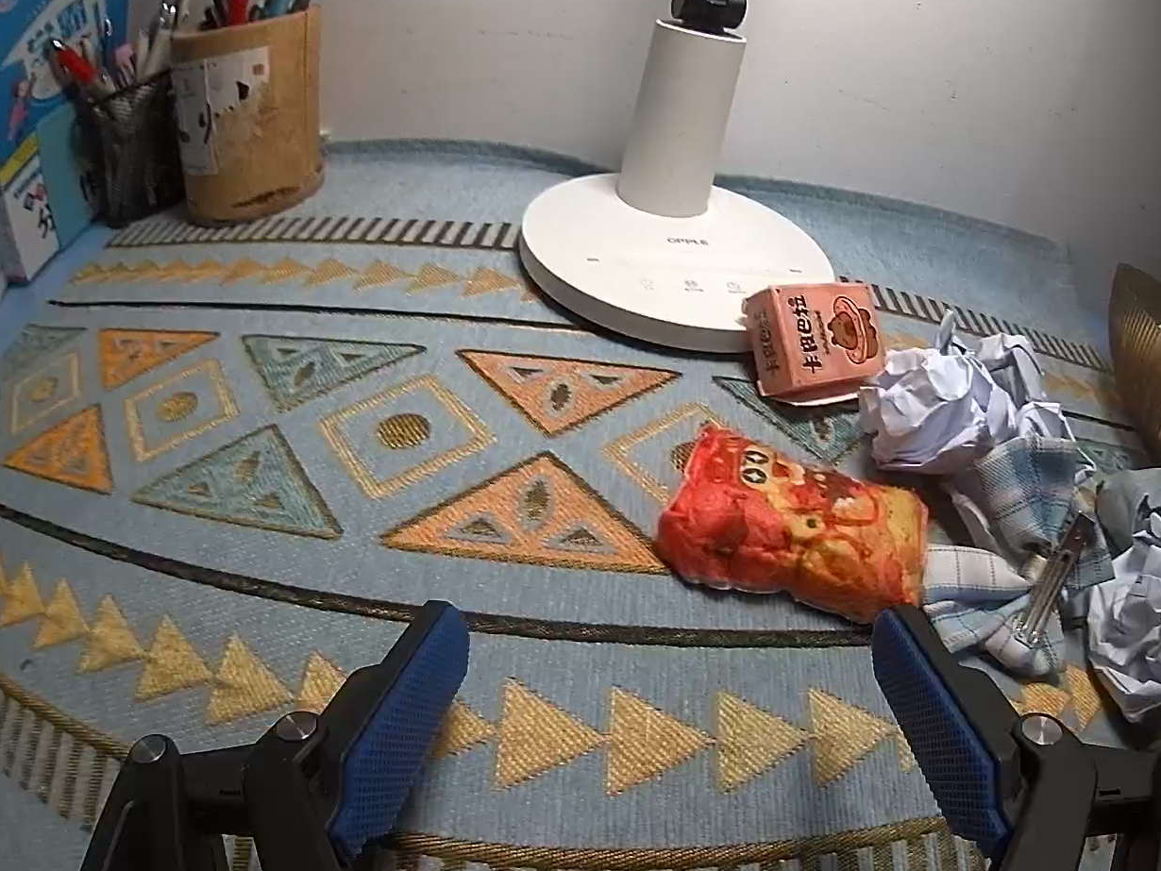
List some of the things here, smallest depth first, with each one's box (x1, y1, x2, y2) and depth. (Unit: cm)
red snack bag: [656, 425, 928, 622]; 15.8 cm
plaid cloth: [922, 435, 1112, 677]; 16.8 cm
crumpled white paper: [859, 310, 1072, 476]; 18.0 cm
wooden pen holder: [171, 7, 325, 224]; 20.1 cm
pink small box: [743, 283, 884, 401]; 21.4 cm

